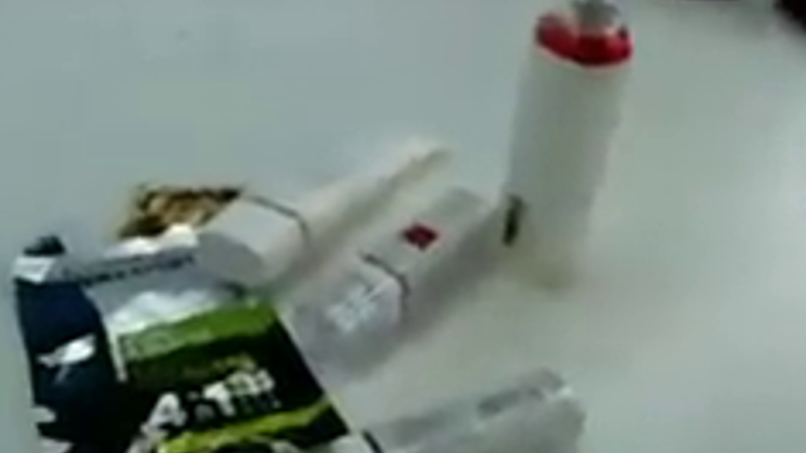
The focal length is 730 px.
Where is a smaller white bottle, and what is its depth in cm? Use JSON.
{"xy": [577, 56], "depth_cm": 30.8}
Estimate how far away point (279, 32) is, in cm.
61.1
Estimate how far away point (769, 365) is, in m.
0.34
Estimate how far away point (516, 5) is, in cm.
80.0
